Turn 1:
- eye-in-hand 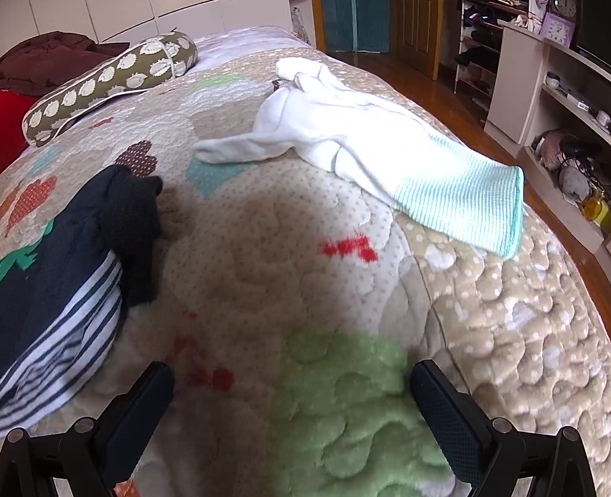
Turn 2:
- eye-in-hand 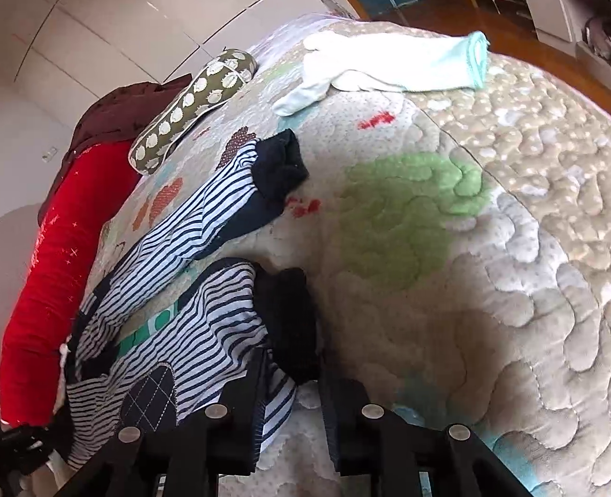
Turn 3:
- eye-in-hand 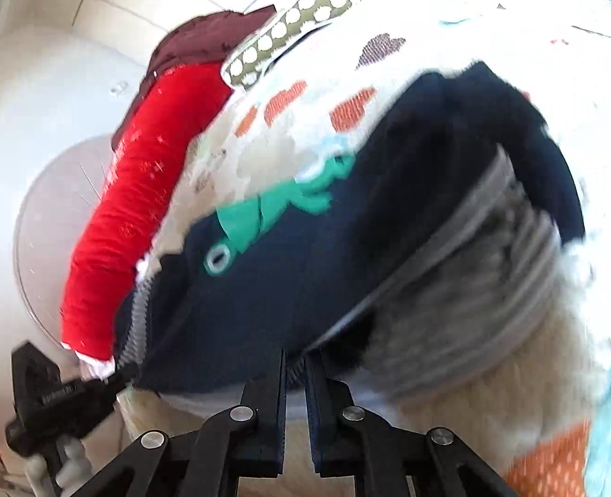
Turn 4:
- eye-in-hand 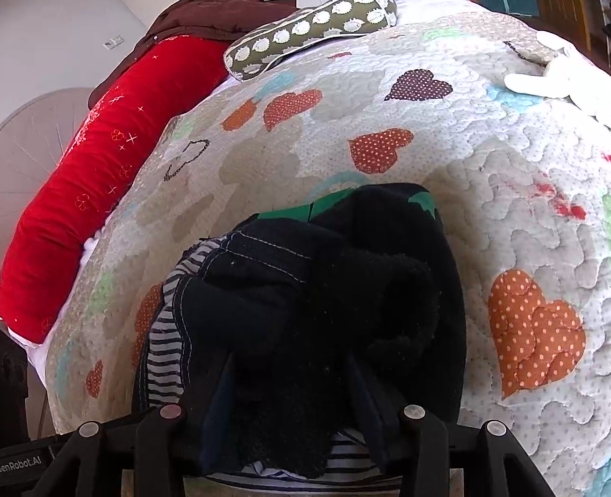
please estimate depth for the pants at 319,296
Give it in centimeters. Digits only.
11.3
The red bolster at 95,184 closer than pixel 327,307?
no
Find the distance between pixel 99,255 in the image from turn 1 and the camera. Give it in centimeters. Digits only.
9.3
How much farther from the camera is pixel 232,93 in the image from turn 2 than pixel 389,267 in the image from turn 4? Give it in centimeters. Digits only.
46.5
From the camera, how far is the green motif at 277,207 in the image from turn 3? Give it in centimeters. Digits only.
20.9
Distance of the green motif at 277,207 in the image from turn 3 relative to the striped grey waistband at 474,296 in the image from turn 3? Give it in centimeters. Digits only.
15.0
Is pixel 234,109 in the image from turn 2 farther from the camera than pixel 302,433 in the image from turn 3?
yes
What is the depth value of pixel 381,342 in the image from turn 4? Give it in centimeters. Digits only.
9.9
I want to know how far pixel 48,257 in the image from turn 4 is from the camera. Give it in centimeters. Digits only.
40.7
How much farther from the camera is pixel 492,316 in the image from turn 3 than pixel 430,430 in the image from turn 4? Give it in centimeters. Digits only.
2.5
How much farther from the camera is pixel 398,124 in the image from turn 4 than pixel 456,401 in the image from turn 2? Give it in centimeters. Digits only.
15.4
